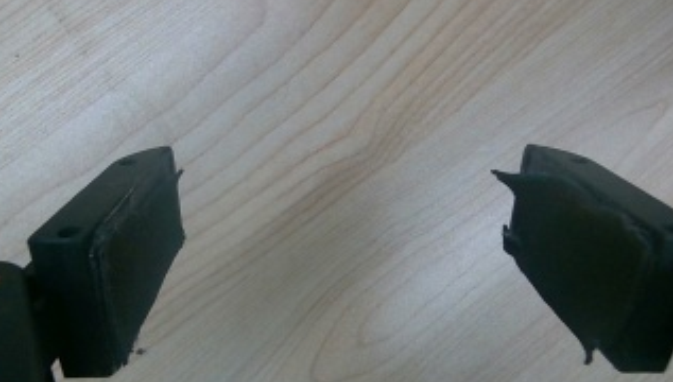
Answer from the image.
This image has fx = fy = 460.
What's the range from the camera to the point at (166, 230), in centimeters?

Approx. 10 cm

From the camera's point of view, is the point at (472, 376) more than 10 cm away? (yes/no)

Yes

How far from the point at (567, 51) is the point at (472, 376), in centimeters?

Approx. 13 cm

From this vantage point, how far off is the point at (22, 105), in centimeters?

Approx. 17 cm

